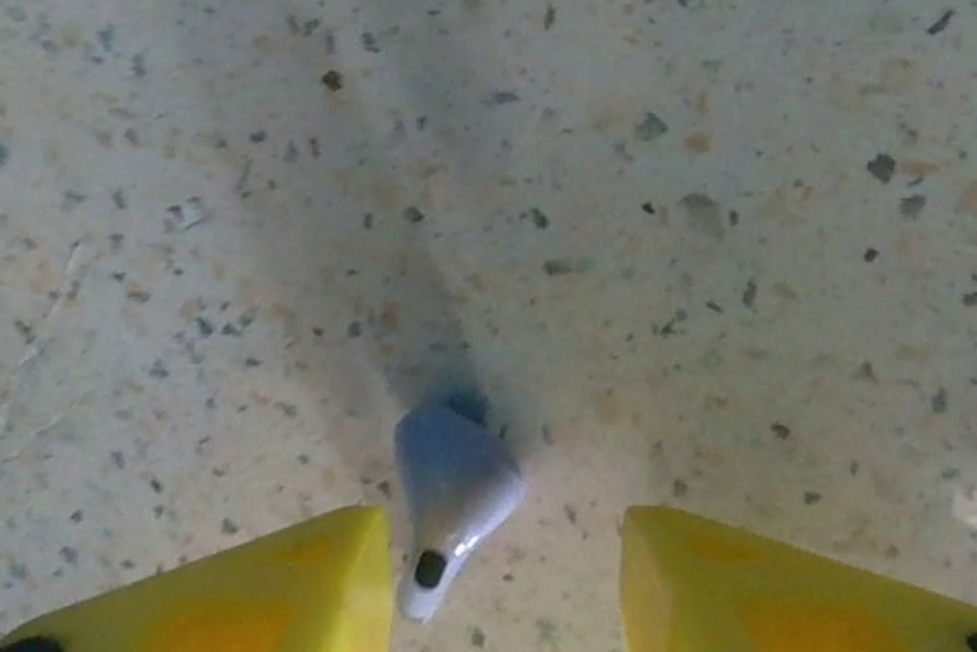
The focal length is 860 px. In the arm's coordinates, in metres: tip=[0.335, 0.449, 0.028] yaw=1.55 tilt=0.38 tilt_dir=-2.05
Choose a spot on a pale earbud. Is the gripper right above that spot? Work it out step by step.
Pale earbud: at (452, 489)
Spot straight below the gripper: (518, 522)
Gap right in the image: about -0.007 m
Gap up in the image: about 0.005 m
Image right, in the arm's axes = (cos(yaw), sin(yaw)) = (cos(1.55), sin(1.55)) = (0.021, 1.000)
Image up, in the arm's axes = (-sin(yaw), cos(yaw)) = (-1.000, 0.021)
Move = gap right * image right + gap up * image up = -0.007 * (0.021, 1.000) + 0.005 * (-1.000, 0.021) = (-0.005, -0.007) m
Goal = tip + move = (0.335, 0.449) + (-0.005, -0.007) = (0.330, 0.442) m
Length of the move = sqrt((-0.005)^2 + (-0.007)^2) = 0.009 m
Lined up (within 0.02 m)? 0.009 < 0.02, so yes
